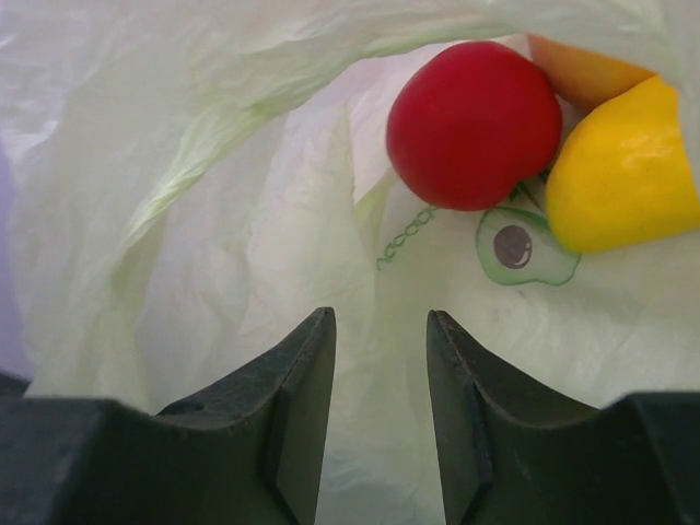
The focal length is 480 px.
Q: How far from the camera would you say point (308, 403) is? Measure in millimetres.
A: roughly 98mm
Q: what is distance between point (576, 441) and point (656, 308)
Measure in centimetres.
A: roughly 18.4cm
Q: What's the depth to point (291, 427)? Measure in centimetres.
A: roughly 7.9cm
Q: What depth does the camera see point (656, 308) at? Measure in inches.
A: roughly 7.4in
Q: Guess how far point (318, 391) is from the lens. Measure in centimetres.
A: roughly 11.4cm
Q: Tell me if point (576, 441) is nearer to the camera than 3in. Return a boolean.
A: true
